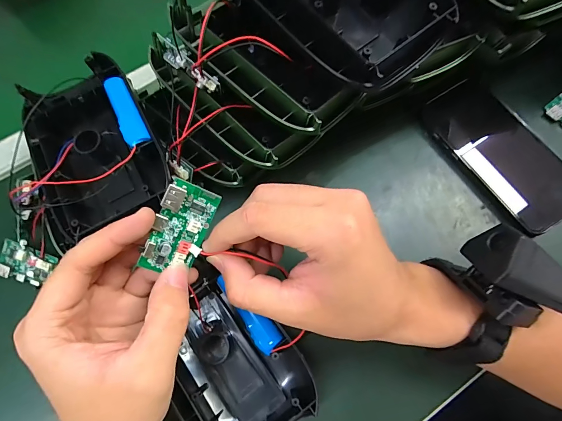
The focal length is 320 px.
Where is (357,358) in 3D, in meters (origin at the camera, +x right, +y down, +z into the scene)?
(0.063, 0.123, 0.268)

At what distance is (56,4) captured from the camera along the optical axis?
2.047ft

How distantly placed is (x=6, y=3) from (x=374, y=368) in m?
0.853

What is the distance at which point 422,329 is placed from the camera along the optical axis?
0.197 metres

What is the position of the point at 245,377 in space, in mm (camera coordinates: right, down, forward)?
(-28, 133, 255)

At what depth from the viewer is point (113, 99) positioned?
0.256m

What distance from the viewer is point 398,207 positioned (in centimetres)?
31.6

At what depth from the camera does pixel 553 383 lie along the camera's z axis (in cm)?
23.6

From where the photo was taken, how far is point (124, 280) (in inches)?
7.89

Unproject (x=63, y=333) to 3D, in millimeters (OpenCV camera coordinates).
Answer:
(-110, 62, 159)

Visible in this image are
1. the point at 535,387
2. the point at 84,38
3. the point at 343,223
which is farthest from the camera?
the point at 84,38

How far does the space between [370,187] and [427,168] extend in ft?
0.198

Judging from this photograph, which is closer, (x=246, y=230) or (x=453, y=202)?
(x=246, y=230)

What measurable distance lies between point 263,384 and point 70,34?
78.0 cm

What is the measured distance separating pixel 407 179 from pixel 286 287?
0.205 metres

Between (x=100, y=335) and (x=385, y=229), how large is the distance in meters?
0.247

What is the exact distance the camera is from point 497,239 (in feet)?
0.617

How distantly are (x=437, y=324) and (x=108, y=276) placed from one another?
0.664 feet

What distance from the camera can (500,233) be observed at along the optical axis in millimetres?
188

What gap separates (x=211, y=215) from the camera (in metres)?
0.192

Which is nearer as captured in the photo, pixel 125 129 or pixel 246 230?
pixel 246 230

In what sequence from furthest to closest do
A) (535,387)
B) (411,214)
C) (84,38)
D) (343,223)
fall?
(84,38) > (411,214) > (535,387) > (343,223)
